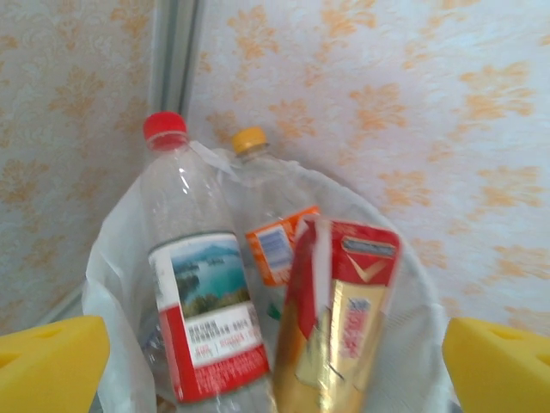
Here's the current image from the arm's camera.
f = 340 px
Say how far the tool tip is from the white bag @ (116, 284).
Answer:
approximately 14.9 centimeters
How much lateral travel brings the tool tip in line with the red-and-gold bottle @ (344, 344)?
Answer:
right: 4.2 centimeters
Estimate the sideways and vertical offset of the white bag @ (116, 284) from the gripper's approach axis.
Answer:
left: 9.8 centimeters; down: 6.1 centimeters
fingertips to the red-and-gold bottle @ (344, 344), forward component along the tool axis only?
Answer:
approximately 8.0 centimeters
